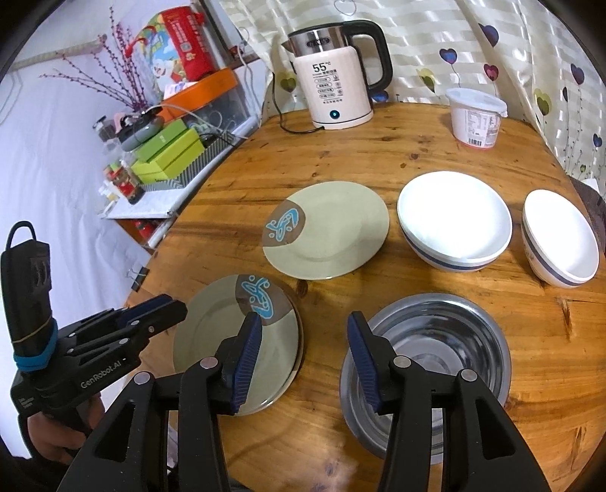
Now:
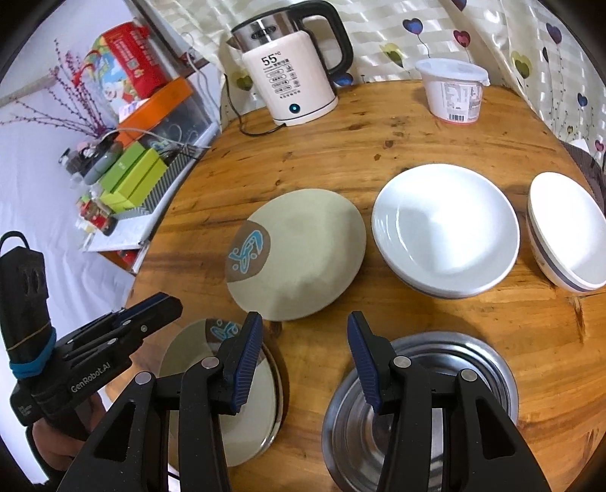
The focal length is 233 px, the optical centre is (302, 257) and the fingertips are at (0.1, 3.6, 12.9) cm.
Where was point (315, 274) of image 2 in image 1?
[341, 248]
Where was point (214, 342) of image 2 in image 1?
[243, 297]
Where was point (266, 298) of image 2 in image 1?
[296, 262]
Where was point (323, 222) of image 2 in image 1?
[353, 208]
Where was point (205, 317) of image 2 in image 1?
[237, 273]
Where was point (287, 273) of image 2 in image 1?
[317, 245]
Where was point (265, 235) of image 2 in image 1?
[301, 213]
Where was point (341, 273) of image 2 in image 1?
[364, 249]
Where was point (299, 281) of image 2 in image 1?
[327, 252]
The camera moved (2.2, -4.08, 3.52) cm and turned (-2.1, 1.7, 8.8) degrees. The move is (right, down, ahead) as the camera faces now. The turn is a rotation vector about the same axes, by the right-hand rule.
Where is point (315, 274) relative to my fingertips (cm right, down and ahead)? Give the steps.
Match in image 1: (341, 248)
Lens distortion: small
Corrected for the turn = (341, 248) rotated by (2.1, -1.7, -8.8) degrees = (332, 234)
Shift in y = 234 - 274 = -40 px
Pixels from centre = 234 - 257 = -23 px
Depth = (focal length × move down - pixels from centre × move ahead) / shift = (233 × (-4.08) - (-23) × 3.52) / (-40) = (-950.64 - (-80.96)) / (-40) = -869.68 / (-40) = 21.7 cm
Right of the camera = (x - centre x) × depth / focal length = (315 - 302) × 21.7 / 233 = 1.2 cm
Down from the camera = (y - centre y) × depth / focal length = (274 - 257) × 21.7 / 233 = 1.6 cm
From the fingertips = (right, down, depth) - fingertips = (1.2, 1.6, 21.7) - (0.1, 3.6, 12.9) = (1.1, -2.0, 8.8) cm
Between the fingers? no
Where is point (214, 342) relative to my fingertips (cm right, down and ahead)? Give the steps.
Match in image 1: (243, 297)
Lens distortion: too large to triangulate
Depth ≈ 20.6 cm
Right of the camera ≈ -8.6 cm
Down from the camera ≈ 8.4 cm
From the fingertips = (right, down, depth) - fingertips = (-8.6, 8.4, 20.6) - (0.1, 3.6, 12.9) = (-8.7, 4.8, 7.7) cm
Between the fingers? no
